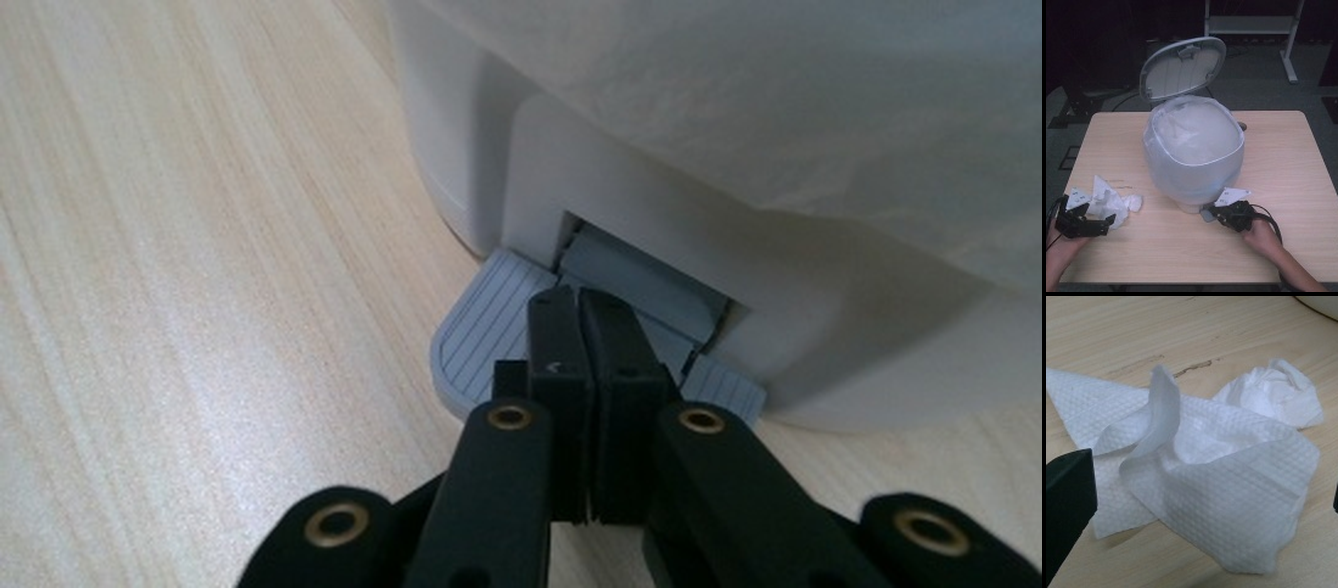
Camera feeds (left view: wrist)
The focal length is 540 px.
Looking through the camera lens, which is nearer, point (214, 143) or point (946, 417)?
point (946, 417)

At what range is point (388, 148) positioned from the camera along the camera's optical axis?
0.152 metres

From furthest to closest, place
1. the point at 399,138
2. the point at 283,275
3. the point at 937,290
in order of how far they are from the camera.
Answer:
1. the point at 399,138
2. the point at 283,275
3. the point at 937,290

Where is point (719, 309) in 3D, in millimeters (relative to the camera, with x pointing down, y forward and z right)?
(3, 95, 35)

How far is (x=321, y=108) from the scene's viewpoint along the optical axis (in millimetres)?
156

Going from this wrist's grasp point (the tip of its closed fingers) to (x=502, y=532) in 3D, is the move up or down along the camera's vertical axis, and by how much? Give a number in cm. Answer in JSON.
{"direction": "down", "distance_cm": 1.6}

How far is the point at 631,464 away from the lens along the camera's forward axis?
73 millimetres

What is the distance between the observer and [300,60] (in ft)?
0.544

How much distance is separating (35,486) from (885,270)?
0.150 meters

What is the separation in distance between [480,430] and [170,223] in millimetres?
111

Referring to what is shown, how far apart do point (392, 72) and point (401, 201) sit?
5.2 cm

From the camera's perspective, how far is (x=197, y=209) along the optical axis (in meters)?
0.135

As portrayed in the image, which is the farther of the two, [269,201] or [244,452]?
[269,201]

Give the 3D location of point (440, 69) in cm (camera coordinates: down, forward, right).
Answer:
(-3.6, 8.5, -1.3)

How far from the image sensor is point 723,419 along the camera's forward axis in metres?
0.068

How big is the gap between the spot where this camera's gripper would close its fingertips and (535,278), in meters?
0.013

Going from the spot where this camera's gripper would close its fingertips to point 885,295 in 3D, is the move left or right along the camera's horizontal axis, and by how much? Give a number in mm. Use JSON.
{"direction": "right", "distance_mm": 42}

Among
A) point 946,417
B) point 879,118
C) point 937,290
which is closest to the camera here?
point 879,118

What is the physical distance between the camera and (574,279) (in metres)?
0.102

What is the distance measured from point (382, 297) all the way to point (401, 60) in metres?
0.055

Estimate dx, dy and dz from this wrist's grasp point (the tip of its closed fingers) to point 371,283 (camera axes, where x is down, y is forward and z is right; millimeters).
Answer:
(-9, 18, -45)

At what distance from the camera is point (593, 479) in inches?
3.01

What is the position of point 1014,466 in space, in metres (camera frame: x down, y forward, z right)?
(0.041, 0.124, 0.115)

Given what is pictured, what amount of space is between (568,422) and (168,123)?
0.144 meters

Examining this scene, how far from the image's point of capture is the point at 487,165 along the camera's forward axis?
0.328 ft

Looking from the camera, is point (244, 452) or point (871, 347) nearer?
point (871, 347)

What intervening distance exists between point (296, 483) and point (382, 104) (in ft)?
0.358
